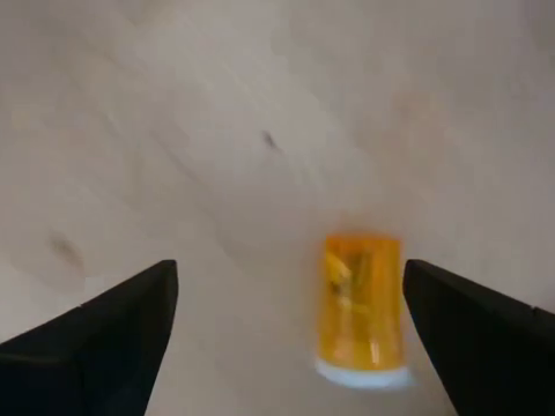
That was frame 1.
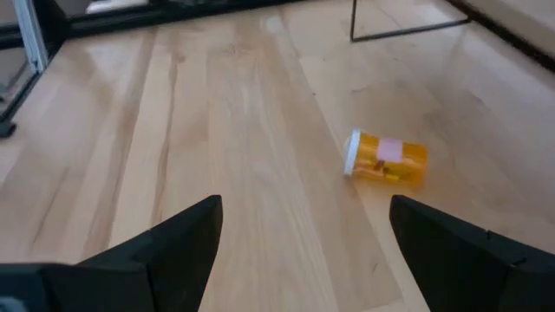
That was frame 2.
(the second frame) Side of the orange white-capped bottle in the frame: right.
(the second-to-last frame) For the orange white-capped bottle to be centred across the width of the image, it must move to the left.
